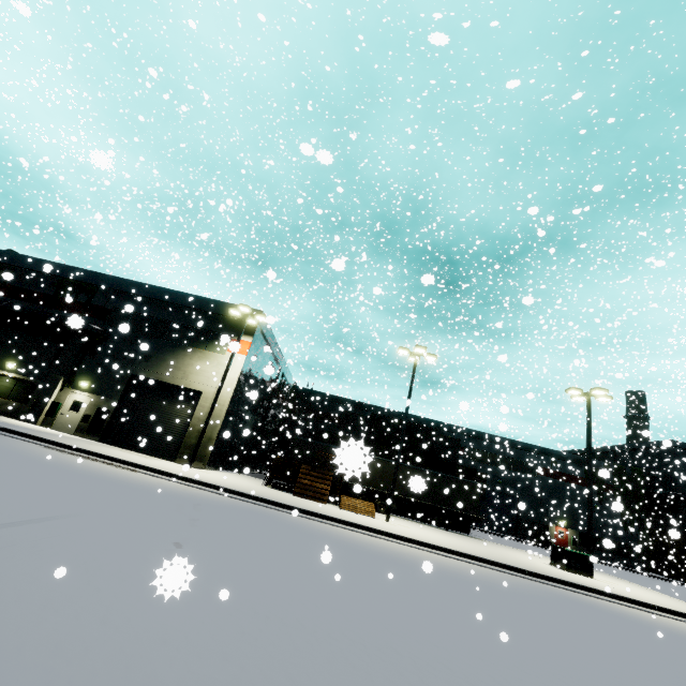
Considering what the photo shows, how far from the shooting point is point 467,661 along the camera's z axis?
4684 mm

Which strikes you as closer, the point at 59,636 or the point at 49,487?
the point at 59,636

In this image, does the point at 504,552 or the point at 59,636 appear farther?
the point at 504,552

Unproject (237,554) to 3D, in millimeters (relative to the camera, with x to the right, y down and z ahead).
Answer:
(-2074, 4159, 6738)

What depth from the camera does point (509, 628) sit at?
21.8 ft

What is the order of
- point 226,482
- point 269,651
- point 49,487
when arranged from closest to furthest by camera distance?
1. point 269,651
2. point 49,487
3. point 226,482

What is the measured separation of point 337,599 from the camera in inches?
225

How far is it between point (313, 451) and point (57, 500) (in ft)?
70.0

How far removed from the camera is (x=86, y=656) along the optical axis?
2.86 m

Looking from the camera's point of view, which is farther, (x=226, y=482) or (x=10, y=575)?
(x=226, y=482)

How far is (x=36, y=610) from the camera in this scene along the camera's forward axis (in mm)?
3342

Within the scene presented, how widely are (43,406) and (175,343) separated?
8.63m

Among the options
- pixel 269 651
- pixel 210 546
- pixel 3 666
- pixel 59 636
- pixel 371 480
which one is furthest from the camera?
pixel 371 480

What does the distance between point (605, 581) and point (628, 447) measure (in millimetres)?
42540

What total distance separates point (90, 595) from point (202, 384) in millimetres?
19900

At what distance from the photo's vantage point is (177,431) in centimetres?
2183

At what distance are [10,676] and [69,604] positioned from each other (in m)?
1.18

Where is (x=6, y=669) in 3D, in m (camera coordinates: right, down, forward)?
(-2.48, 2.41, 2.54)

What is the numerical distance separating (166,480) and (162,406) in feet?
31.4

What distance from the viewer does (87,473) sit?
1116cm

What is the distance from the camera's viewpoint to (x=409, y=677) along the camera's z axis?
12.7 feet

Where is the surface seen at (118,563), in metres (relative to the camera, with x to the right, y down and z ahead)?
(-3.20, 3.14, 4.88)

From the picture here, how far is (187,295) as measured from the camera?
24.7m
